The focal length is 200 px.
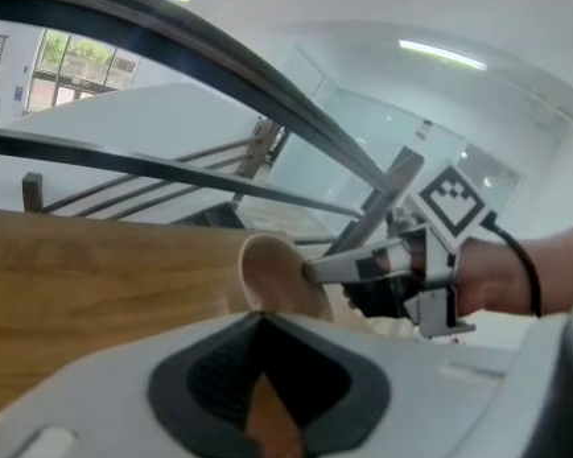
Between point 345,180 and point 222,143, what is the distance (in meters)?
2.211

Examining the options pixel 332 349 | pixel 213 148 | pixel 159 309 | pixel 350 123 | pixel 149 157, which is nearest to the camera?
pixel 332 349

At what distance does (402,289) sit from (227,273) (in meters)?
0.219

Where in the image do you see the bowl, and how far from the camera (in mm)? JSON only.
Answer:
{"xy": [277, 276], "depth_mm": 229}

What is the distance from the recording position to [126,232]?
0.207 meters

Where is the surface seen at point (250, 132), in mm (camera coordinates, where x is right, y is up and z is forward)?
(-369, 1033, 1958)

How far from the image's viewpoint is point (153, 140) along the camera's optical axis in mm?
1367

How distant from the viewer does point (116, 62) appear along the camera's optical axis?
3128mm

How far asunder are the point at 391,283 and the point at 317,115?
37.9 cm

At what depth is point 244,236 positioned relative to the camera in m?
0.368

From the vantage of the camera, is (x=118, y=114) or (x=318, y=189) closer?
(x=118, y=114)

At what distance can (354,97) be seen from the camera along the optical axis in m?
3.212

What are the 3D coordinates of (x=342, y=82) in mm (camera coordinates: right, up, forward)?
(1136, 2705, 3183)

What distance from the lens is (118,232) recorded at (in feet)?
0.652

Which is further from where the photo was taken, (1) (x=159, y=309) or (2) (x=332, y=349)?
(1) (x=159, y=309)

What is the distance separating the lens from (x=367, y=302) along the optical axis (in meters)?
0.228

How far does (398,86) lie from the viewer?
8.636 ft

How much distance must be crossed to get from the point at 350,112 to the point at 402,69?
3.844ft
